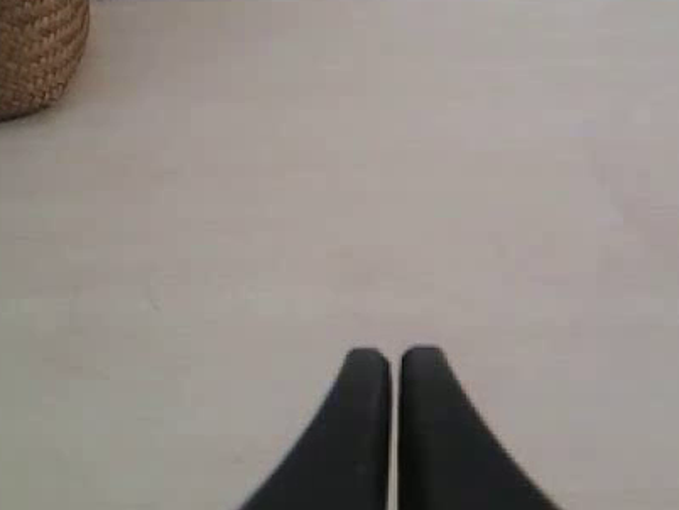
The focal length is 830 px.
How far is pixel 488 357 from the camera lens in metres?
0.353

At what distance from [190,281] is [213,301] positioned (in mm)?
20

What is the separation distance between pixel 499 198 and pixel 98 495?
23.7 cm

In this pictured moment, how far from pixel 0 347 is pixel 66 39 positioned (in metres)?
0.234

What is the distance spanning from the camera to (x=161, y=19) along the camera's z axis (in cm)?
63.4

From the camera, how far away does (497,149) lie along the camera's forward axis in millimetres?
470

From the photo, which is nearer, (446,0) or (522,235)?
(522,235)

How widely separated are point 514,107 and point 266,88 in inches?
6.36

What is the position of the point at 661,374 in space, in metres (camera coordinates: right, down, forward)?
(0.132, 0.049, 0.339)

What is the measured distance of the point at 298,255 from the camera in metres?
0.412

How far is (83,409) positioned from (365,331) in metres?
0.118

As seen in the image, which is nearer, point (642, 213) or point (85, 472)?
point (85, 472)

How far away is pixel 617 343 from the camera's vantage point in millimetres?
353

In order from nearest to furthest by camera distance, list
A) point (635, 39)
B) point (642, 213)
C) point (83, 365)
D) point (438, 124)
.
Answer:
1. point (83, 365)
2. point (642, 213)
3. point (438, 124)
4. point (635, 39)

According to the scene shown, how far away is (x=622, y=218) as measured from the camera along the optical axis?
0.415 metres

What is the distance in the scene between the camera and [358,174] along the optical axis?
460mm

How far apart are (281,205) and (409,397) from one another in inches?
13.69

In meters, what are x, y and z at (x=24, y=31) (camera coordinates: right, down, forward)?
(-0.183, -0.131, 0.495)

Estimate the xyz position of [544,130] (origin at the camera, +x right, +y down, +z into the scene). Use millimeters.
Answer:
(122, -73, 482)

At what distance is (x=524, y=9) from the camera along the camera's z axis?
0.615 meters

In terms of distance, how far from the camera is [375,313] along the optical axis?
0.378 metres

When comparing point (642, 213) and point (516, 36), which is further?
point (516, 36)

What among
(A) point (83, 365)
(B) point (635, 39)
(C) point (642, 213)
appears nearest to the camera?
(A) point (83, 365)
